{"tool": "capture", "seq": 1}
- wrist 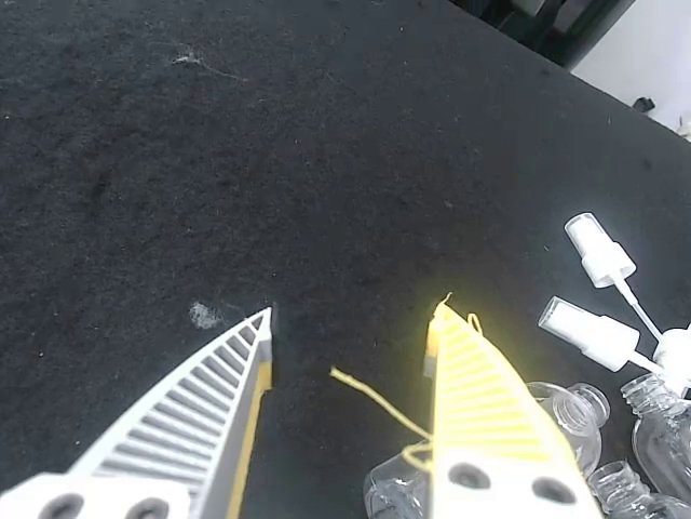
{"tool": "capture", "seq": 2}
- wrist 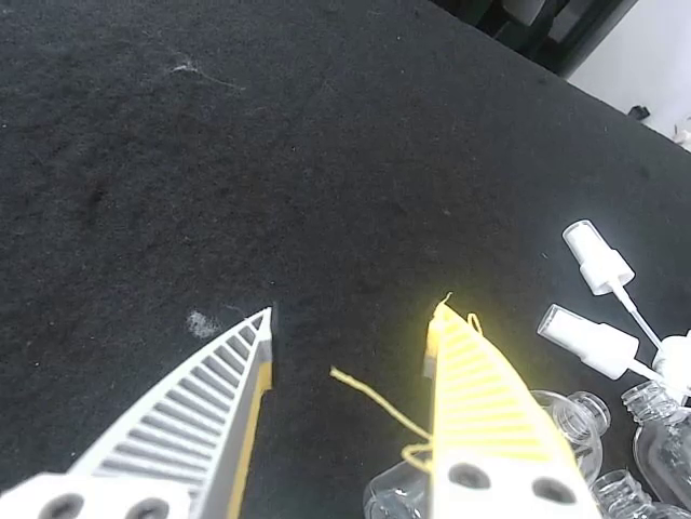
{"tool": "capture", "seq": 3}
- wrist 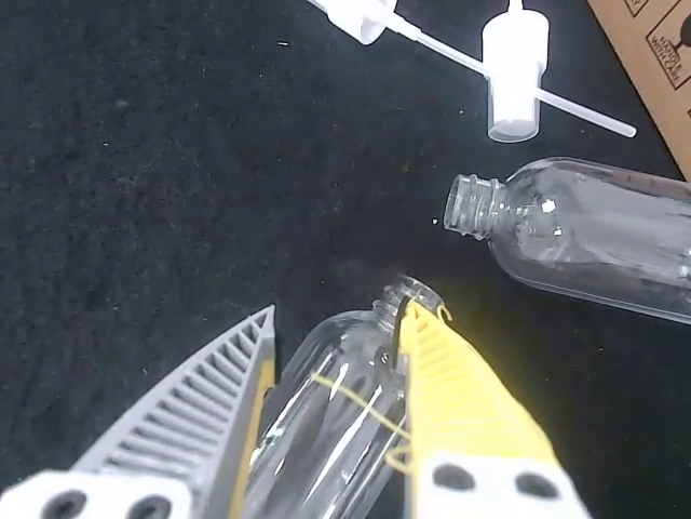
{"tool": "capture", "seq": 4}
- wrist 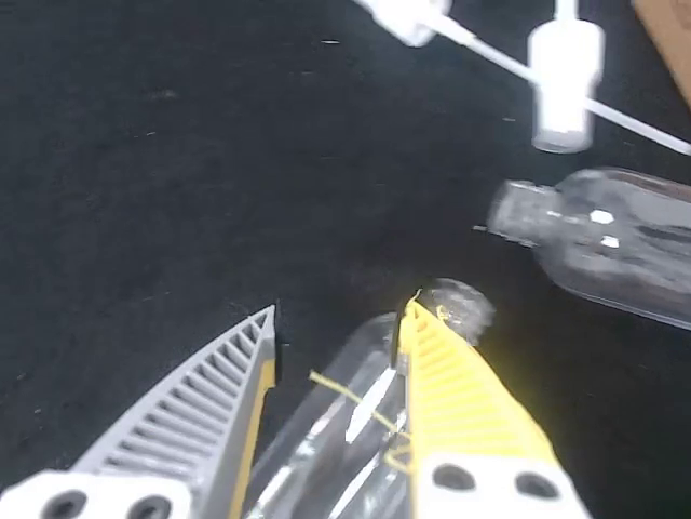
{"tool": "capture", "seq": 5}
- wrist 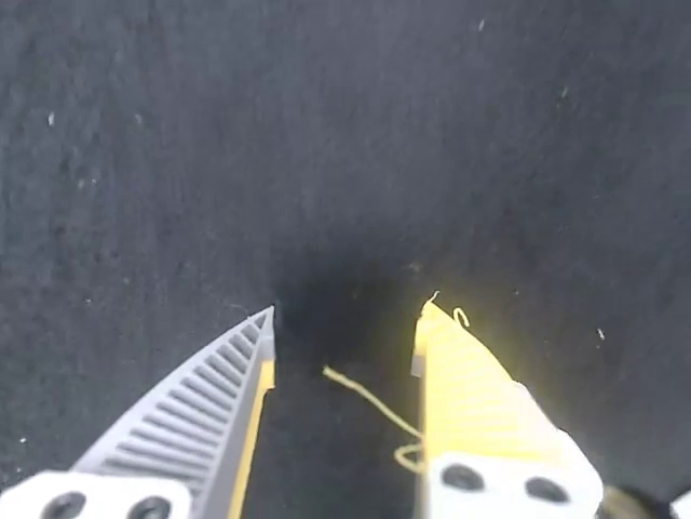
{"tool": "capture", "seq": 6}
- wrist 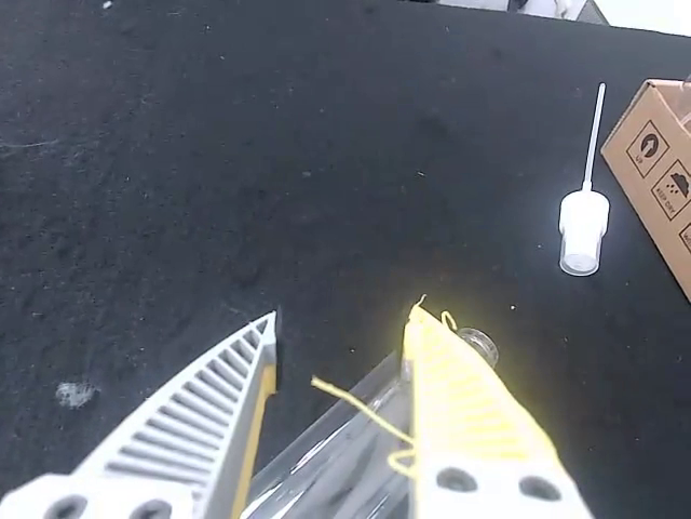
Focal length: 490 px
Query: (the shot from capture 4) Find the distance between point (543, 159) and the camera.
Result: 18.7 centimeters.
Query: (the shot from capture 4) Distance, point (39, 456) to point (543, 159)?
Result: 20.6 centimeters.
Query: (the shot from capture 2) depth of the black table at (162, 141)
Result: 24.6 centimeters.
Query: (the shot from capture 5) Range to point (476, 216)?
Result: 12.6 centimeters.
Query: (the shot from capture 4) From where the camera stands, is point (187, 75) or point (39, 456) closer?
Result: Point (39, 456).
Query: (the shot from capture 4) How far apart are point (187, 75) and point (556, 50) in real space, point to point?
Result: 14.2 centimeters.
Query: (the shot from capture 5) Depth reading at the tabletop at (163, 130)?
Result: 11.5 centimeters.
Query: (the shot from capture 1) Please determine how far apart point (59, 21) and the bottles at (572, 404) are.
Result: 31.4 centimeters.
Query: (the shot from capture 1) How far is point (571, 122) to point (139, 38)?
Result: 30.4 centimeters.
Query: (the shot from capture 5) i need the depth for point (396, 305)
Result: 13.2 centimeters.
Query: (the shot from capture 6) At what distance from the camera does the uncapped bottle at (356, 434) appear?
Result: 18.9 centimeters.
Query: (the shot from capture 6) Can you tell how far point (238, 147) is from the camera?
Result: 28.2 centimeters.
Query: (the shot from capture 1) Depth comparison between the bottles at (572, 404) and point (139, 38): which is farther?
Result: Point (139, 38).
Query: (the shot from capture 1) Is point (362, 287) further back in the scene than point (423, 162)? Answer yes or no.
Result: No.
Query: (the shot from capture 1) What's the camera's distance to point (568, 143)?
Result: 35.4 centimeters.
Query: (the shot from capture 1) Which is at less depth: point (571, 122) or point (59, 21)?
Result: Point (59, 21).
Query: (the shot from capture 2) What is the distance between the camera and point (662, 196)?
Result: 36.4 centimeters.
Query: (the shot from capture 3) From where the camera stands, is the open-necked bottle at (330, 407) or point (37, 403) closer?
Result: The open-necked bottle at (330, 407).
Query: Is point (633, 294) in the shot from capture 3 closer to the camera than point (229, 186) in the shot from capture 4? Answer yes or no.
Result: Yes.
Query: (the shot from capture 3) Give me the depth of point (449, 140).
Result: 18.9 centimeters.
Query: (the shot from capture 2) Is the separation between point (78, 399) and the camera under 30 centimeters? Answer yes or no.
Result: Yes.
